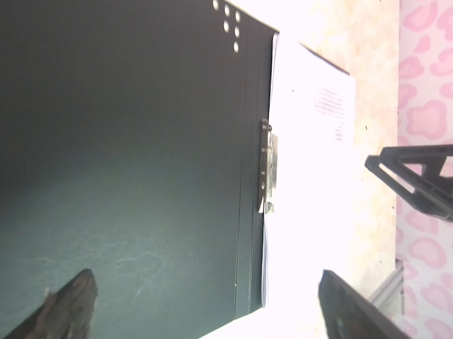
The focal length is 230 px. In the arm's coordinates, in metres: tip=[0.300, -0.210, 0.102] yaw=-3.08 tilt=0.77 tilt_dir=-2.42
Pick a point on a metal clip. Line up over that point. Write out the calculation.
Metal clip: pixel (267, 137)
Going straight down, the gripper lands at: (121, 222)
Error right in the image ≈ 0.163 m
Error up in the image ≈ 0.061 m
Image right, in the arm's axes = (cos(yaw), sin(yaw)) = (cos(-3.08), sin(-3.08)) = (-0.998, -0.062)
Image up, in the arm's axes = (-sin(yaw), cos(yaw)) = (0.062, -0.998)
Move = error right × image right + error up × image up = 0.163 × (-0.998, -0.062) + 0.061 × (0.062, -0.998) = (-0.159, -0.071) m
New position = tip + move = (0.300, -0.210) + (-0.159, -0.071) = (0.141, -0.281) m
Distance to move = √((-0.159)² + (-0.071)²) = 0.174 m
Already lined up (within 0.02 m)? 0.174 ≥ 0.02, so no
